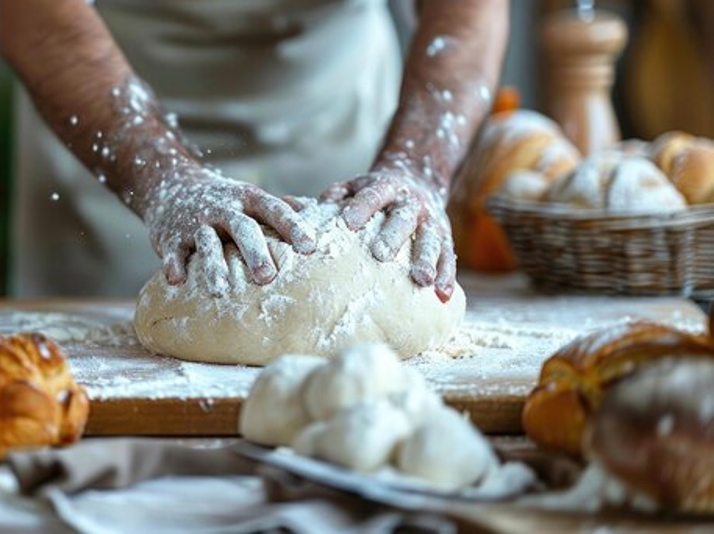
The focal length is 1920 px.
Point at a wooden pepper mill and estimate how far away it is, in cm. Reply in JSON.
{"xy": [583, 72], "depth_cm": 220.7}
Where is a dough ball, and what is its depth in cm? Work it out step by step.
Pixel: (297, 303)
Edges: (135, 319), (460, 288)
Size in the image = √((460 - 135)² + (319 - 288)²) = 326 px
Real size ≈ 26.6 cm
Depth = focal length · real size / size in the image = 1920 · 26.6 / 326 = 156.7 cm
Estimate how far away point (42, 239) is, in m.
2.199
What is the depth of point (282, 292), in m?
1.551
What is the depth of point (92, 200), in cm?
215.4
